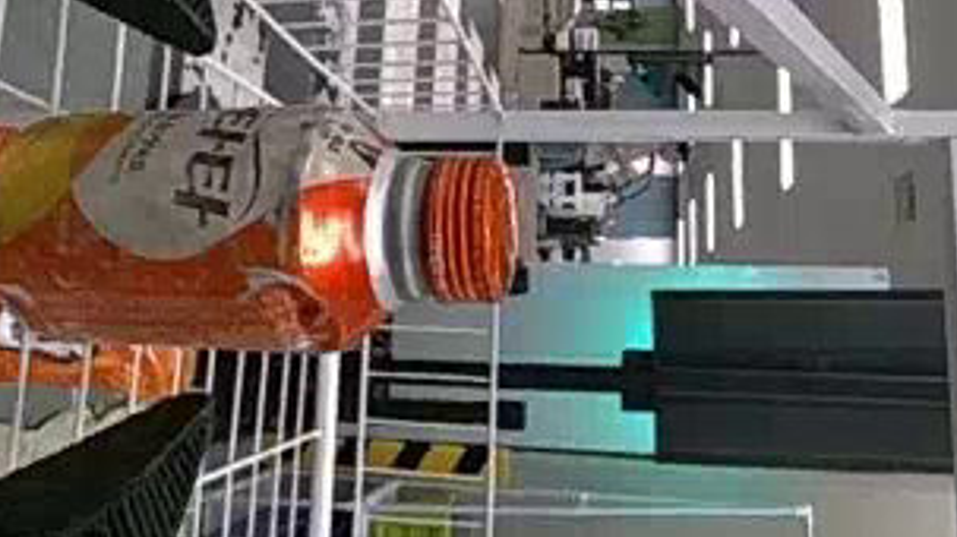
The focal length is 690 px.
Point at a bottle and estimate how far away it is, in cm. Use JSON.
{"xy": [241, 229], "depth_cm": 15.3}
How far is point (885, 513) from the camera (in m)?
1.80
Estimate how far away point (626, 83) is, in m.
7.77
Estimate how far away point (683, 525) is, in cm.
183.5
